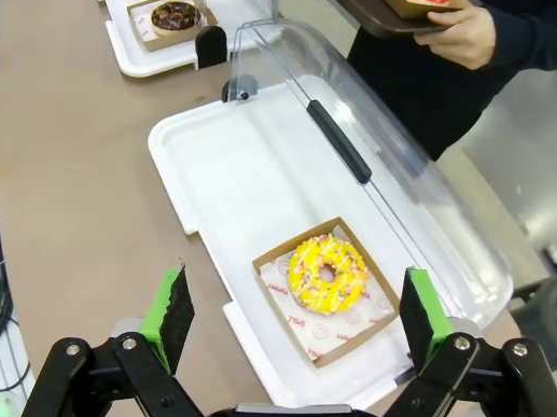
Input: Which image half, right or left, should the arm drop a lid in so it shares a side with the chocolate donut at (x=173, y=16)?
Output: left
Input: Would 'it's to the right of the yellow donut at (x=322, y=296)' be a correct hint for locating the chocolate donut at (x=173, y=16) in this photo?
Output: no
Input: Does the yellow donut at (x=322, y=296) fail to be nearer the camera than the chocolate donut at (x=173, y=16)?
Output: no
